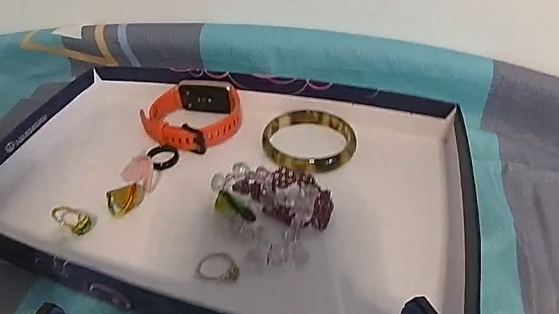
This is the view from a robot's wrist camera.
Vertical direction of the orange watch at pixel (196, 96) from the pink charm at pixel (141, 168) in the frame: up
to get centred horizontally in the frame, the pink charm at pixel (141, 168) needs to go right.
